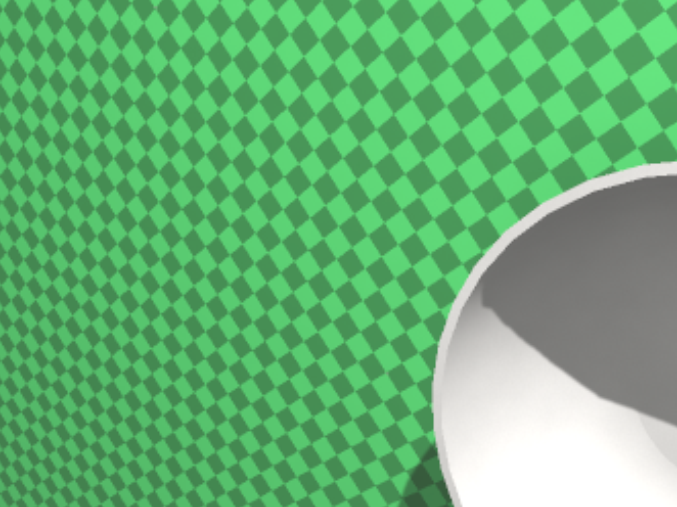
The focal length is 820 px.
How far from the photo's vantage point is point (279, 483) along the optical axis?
1.187 ft

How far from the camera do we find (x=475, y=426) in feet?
0.812

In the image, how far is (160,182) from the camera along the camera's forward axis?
1.163ft

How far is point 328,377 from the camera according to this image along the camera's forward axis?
0.328 meters

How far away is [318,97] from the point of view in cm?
29.5

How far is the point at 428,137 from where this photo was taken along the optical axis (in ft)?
0.895

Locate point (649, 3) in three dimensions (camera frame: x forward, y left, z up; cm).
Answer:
(21.9, -8.6, 7.0)

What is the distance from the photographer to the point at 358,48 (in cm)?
28.0

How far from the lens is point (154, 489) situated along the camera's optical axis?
416mm

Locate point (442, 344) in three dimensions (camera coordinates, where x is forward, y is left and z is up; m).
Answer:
(0.231, -0.030, -0.026)

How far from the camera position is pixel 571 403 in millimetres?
255
